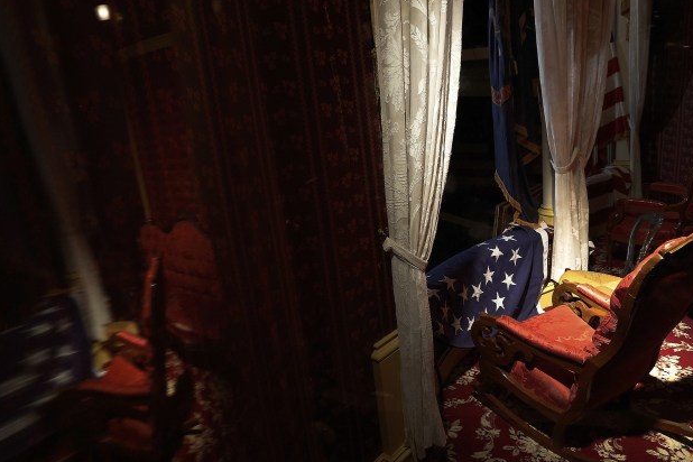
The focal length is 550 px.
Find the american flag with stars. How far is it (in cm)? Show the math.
Pixel: (488, 283)
Endpoints: (432, 322), (547, 240)
Apparent span = √((547 - 432)² + (322 - 240)²) = 141 px
True span ≈ 67.3 cm
Depth = focal length × true span / apparent span = 550 × 67.3 / 141 = 262.5 cm
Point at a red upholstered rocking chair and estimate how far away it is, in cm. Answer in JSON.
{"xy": [598, 354], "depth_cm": 180.0}
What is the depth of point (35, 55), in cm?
97.6
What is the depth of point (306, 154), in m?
1.591
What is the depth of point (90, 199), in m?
1.045
